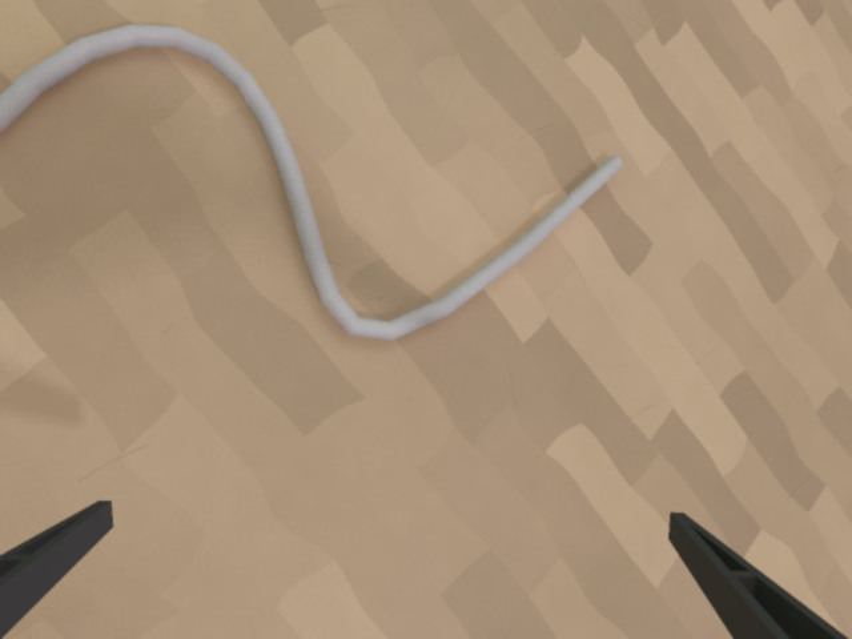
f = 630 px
<question>Pixel (168, 364) sideways from the fingers: how far?
Options: left 5.8cm | right 5.8cm</question>
<answer>left 5.8cm</answer>
<question>how far to strafe and how far to raise or lower to aim at pixel (95, 246)
Options: left 7.6cm, up 5.0cm | right 7.6cm, down 5.0cm | left 7.6cm, down 5.0cm | right 7.6cm, up 5.0cm</question>
<answer>left 7.6cm, up 5.0cm</answer>
<question>How far are the fingers' ends from pixel (389, 44)?
Options: 14.8cm | 9.6cm</question>
<answer>14.8cm</answer>
<question>How much more must the gripper move forward for its fingers to be level with pixel (168, 364)?
Options: 6.6cm | 4.0cm</question>
<answer>4.0cm</answer>
<question>Pixel (95, 246): still ahead of the fingertips after they advance 3cm in the direction they face?
Options: No | Yes</question>
<answer>Yes</answer>
